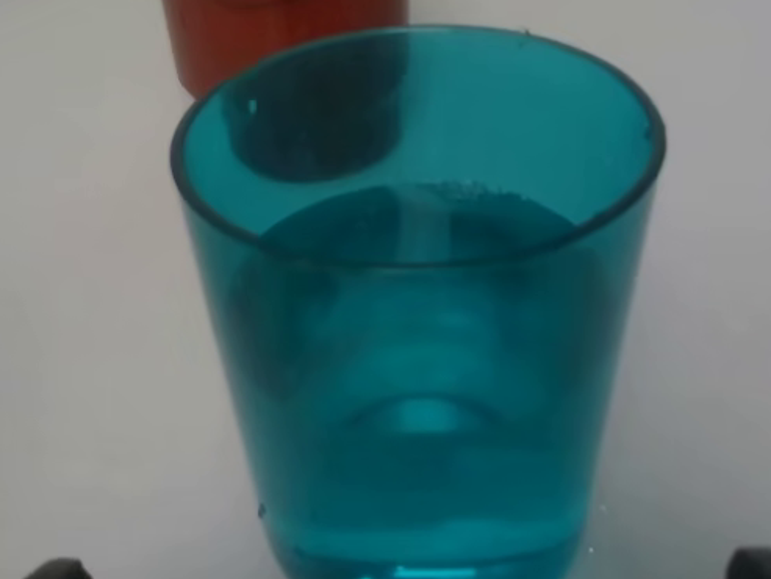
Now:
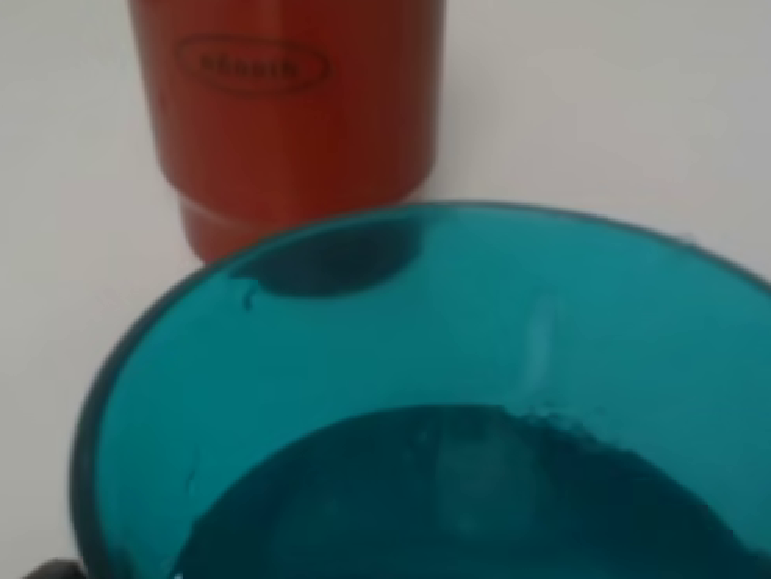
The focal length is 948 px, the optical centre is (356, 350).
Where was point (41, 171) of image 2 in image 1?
[76, 101]
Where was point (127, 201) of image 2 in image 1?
[152, 119]
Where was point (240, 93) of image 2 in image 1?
[245, 6]
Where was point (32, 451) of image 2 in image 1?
[104, 303]
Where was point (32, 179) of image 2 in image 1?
[69, 108]
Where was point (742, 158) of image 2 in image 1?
[673, 49]
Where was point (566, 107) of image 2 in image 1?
[523, 18]
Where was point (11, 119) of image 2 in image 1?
[44, 63]
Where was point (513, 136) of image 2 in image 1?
hidden
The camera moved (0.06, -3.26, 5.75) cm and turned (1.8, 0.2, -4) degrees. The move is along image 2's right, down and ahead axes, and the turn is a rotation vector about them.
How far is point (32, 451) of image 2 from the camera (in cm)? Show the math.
Same point in image 1: (104, 303)
Lens distortion: small
Corrected for the turn = (104, 303) rotated by (-1.8, -0.2, 4) degrees = (104, 315)
Shift in y = 315 - 451 = -136 px
Pixels from centre = 315 - 350 = -35 px
Depth = (focal length * move down - pixels from centre * move ahead) / shift = (948 * (-3.26) - (-35) * 5.75) / (-136) = (-3090.48 - (-201.25)) / (-136) = -2889.23 / (-136) = 21.2 cm
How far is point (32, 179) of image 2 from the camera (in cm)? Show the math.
Same point in image 1: (69, 108)
Lens distortion: small
Corrected for the turn = (69, 108) rotated by (-1.8, -0.2, 4) degrees = (84, 120)
Shift in y = 120 - 179 = -59 px
Pixels from centre = 120 - 350 = -230 px
Depth = (focal length * move down - pixels from centre * move ahead) / shift = (948 * (-3.26) - (-230) * 5.75) / (-59) = (-3090.48 - (-1322.5)) / (-59) = -1767.98 / (-59) = 30.0 cm
